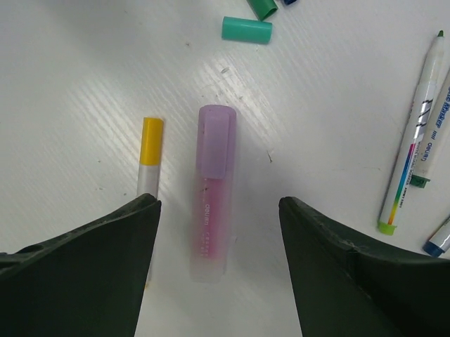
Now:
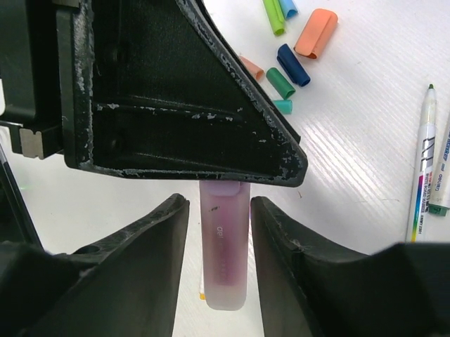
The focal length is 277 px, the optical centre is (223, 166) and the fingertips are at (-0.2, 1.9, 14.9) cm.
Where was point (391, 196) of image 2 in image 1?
[373, 164]
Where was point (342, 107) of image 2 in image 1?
[334, 44]
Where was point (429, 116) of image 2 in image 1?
[432, 72]
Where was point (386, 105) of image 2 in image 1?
[386, 50]
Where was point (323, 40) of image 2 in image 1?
out of view
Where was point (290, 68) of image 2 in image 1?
out of view
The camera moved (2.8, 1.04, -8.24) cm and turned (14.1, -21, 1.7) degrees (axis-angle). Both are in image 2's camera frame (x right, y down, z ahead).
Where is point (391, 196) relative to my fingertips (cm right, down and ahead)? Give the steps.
Same point in image 1: (373, 164)
Lens distortion: small
With the camera's turn undone = (373, 164) rotated by (-14.1, 21, -1.7) degrees = (557, 238)
Shift in x = 557 − 391 = 166 px
Pixels from centre = 557 − 223 = 334 px
Depth = (focal length × move right − pixels from centre × move ahead) / shift = (277 × 2.8 − 334 × (-8.24)) / 166 = (775.6 − (-2752.16)) / 166 = 3527.76 / 166 = 21.3 cm
Right of the camera ≈ 13.1 cm
Down from the camera ≈ 2.4 cm
Offset = (right, down, depth) − fingertips = (13.1, 2.4, 21.3) − (-0.2, 1.9, 14.9) = (13.3, 0.5, 6.4) cm
Would closing now pinch that exact spot? no
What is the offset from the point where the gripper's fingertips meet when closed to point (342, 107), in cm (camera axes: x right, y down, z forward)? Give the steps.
Same point in image 1: (334, 44)
Lens distortion: small
With the camera's turn undone = (334, 44) rotated by (-14.1, 21, -1.7) degrees = (458, 95)
Shift in x = 458 − 342 = 116 px
Pixels from centre = 458 − 223 = 235 px
Depth = (focal length × move right − pixels from centre × move ahead) / shift = (277 × 2.8 − 235 × (-8.24)) / 116 = (775.6 − (-1936.4)) / 116 = 2712 / 116 = 23.4 cm
Right of the camera = (x − centre x) × depth / focal length = (342 − 223) × 23.4 / 277 = 10.1 cm
Down from the camera = (y − centre y) × depth / focal length = (107 − 166) × 23.4 / 277 = -5.0 cm
Offset = (right, down, depth) − fingertips = (10.1, -5.0, 23.4) − (-0.2, 1.9, 14.9) = (10.3, -6.9, 8.5) cm
Would closing now pinch that exact spot? no
